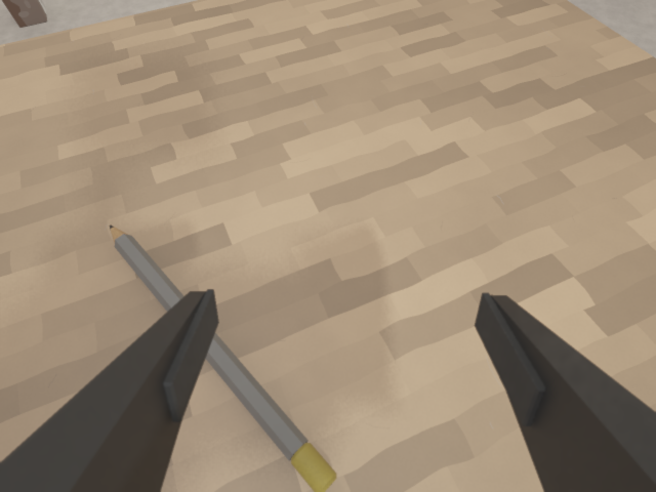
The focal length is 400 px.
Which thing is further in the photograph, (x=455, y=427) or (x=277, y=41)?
(x=277, y=41)

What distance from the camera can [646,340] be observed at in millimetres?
152

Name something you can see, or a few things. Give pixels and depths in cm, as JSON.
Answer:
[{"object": "pencil", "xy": [235, 374], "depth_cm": 13.9}]

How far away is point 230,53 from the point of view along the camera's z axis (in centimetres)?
25.7

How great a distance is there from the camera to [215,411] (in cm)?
14.0

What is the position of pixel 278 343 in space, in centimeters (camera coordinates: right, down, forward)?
(-1.9, 3.8, 15.3)

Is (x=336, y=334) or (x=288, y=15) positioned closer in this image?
(x=336, y=334)

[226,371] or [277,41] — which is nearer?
[226,371]

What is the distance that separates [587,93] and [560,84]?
0.02 m

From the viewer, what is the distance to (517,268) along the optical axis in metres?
0.17

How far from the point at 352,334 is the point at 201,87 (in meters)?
0.18

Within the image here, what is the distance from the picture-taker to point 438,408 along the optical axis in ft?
0.46

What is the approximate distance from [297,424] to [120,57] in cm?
25.0

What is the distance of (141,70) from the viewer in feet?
0.82

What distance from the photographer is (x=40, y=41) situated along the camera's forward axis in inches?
10.54

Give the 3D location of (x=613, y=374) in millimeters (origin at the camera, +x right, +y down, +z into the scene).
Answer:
(104, 47, 145)

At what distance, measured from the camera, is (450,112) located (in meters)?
0.22

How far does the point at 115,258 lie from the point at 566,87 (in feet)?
0.85
